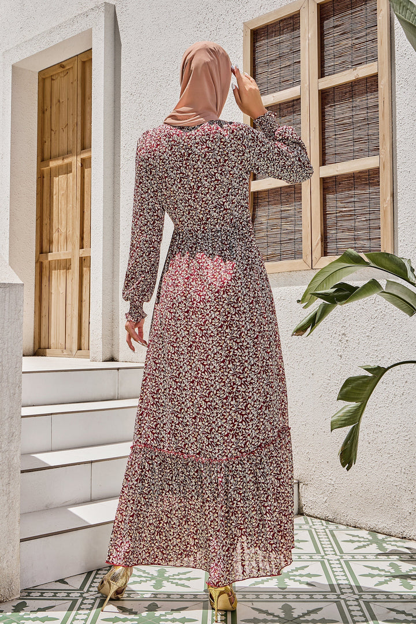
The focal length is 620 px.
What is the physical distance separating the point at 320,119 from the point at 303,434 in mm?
1624

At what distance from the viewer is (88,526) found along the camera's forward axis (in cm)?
239

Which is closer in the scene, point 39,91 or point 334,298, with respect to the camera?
point 334,298

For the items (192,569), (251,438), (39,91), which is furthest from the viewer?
(39,91)

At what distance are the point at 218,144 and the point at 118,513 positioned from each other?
49.6 inches

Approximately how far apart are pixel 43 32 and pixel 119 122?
45.8 inches

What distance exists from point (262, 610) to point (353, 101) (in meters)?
2.32

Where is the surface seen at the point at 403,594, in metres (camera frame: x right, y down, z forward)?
(0.69, 0.99, 2.18)

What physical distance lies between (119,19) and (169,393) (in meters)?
3.33

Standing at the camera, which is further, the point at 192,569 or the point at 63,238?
the point at 63,238

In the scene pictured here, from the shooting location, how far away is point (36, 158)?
5.13m

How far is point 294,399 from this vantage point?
10.7ft

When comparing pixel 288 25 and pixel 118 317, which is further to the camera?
pixel 118 317

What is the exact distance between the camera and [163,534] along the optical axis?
2.05 m

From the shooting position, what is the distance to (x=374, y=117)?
2.97m

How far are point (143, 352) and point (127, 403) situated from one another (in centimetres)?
80

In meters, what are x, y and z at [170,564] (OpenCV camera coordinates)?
(-0.12, 0.83, 2.04)

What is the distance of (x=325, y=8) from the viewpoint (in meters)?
3.19

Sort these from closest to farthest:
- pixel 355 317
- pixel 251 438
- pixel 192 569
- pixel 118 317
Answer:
pixel 251 438
pixel 192 569
pixel 355 317
pixel 118 317

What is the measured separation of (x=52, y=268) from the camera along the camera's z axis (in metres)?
4.99

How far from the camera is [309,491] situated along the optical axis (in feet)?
10.5

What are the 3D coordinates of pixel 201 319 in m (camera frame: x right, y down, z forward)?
(-0.02, 0.02, 1.99)

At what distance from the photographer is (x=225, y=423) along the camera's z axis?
6.40 feet
